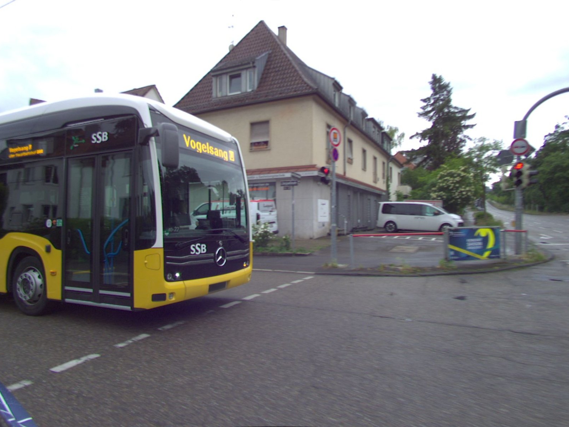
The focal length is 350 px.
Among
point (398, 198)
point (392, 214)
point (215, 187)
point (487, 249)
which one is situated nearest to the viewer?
point (215, 187)

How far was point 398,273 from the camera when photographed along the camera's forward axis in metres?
9.77

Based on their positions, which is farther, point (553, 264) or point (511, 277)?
point (553, 264)

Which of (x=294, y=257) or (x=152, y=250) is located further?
(x=294, y=257)

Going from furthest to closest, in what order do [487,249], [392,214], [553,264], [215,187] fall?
[392,214], [553,264], [487,249], [215,187]

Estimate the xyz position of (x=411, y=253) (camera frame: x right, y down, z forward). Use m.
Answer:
(4.77, 1.48, 13.46)

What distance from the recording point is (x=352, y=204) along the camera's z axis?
23381 mm

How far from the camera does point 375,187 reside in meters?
30.0

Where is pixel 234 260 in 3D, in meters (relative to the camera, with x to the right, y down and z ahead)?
(-0.91, 0.84, 6.52)

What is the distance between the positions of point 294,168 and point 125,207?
1378 centimetres

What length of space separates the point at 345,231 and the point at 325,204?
91.7 inches

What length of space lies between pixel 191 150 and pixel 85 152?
5.29 feet

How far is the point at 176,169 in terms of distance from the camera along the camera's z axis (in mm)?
5654

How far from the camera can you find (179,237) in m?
5.36

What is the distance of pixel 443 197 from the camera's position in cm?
3087

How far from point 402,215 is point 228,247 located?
18242 mm

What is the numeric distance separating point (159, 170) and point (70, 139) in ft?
6.88

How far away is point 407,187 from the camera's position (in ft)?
130

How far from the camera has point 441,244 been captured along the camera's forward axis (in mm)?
16483

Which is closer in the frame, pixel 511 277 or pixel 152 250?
pixel 152 250

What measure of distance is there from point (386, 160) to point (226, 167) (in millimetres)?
30361

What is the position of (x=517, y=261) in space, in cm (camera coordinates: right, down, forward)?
(706, 142, 1090)

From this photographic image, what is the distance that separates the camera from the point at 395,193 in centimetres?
3920
